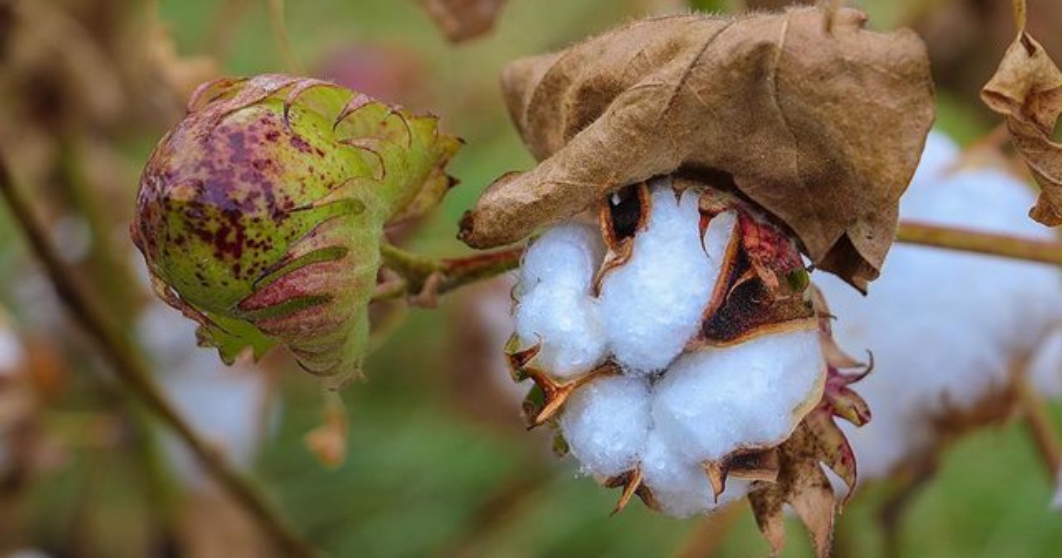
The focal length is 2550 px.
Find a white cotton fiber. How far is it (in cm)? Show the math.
Pixel: (661, 284)
Edges: (633, 372), (691, 190)
Span in pixels = √((691 - 633)² + (372 - 190)²) = 191 px
True span ≈ 3.1 cm
Depth = focal length · true span / span in pixels = 2550 · 3.1 / 191 = 41.4 cm
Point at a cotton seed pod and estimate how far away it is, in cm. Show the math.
Pixel: (284, 211)
Edges: (185, 311), (397, 108)
Span in pixels = √((397 - 185)² + (311 - 108)²) = 294 px
True span ≈ 4.6 cm
Depth = focal length · true span / span in pixels = 2550 · 4.6 / 294 = 39.9 cm
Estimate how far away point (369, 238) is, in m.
0.416
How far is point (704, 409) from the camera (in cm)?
40.7
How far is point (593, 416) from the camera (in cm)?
41.0
